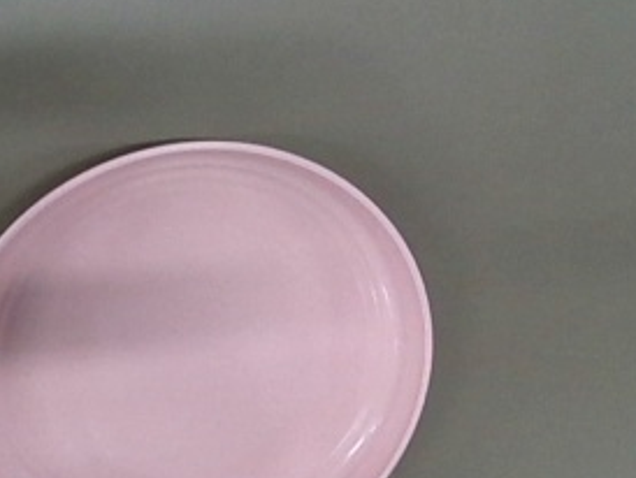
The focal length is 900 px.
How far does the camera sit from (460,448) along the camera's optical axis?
441 millimetres

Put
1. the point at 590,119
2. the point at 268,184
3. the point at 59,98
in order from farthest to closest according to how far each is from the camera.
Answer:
the point at 590,119 → the point at 268,184 → the point at 59,98

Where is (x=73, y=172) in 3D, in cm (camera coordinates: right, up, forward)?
(-9.5, 2.6, 34.0)

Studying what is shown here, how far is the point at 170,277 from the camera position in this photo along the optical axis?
0.364 metres

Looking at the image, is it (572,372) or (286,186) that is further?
(572,372)

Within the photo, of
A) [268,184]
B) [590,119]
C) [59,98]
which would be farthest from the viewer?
[590,119]

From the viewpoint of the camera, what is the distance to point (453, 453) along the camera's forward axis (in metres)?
0.440

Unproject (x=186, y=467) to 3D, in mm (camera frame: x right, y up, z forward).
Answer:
(-58, -99, 396)

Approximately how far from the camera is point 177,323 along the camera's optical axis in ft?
1.222

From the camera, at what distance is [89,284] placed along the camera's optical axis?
1.161 feet

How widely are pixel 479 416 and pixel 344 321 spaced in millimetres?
92

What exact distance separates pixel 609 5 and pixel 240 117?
16.5 cm

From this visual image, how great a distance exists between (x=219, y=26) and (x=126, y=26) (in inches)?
1.40

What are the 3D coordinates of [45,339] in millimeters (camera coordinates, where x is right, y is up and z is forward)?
(-110, -41, 356)

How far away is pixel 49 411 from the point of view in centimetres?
36.6

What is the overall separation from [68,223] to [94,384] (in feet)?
0.237

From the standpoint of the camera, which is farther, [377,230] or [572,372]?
[572,372]

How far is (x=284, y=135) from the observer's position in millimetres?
361

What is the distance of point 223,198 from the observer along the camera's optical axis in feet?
1.171

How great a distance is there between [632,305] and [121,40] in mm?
270

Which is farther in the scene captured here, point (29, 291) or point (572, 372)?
point (572, 372)

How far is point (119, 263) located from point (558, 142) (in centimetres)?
19.6

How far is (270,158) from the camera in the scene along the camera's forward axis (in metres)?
0.341
